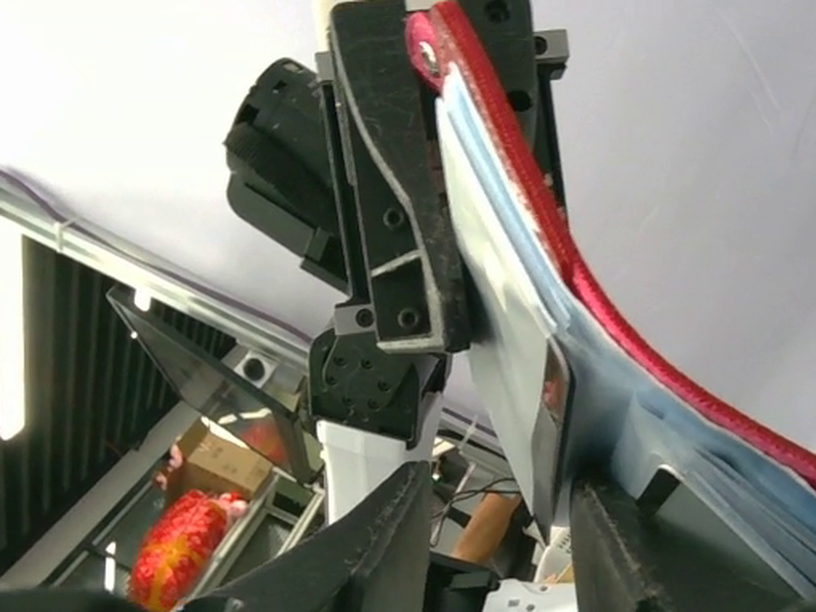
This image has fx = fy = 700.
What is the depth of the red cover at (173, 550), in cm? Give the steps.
Physical size ≈ 36.3 cm
Endpoints: (146, 535), (203, 568)
Apparent size = √((203 - 146)² + (568 - 535)²) = 66 px
Depth = focal length × physical size / apparent size = 700 × 36.3 / 66 = 385.0 cm
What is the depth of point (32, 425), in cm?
340.0
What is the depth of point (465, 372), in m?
0.749
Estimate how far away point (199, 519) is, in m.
3.840
